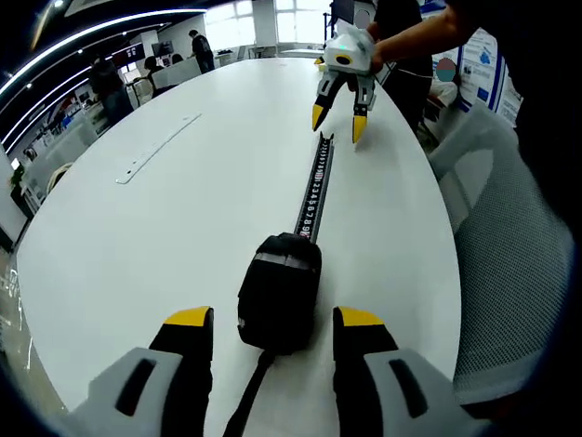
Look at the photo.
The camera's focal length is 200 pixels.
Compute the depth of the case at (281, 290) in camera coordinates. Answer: Estimated at 101 millimeters.
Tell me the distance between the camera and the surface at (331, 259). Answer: About 201 millimeters.
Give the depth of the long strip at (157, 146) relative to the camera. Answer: It's roughly 361 millimeters from the lens.
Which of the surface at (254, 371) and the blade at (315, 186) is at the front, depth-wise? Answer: Should be the surface at (254, 371).
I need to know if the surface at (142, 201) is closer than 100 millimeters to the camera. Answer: no
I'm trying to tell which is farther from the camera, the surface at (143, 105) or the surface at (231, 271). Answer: That's the surface at (143, 105).
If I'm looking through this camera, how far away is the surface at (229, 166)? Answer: Estimated at 295 millimeters.
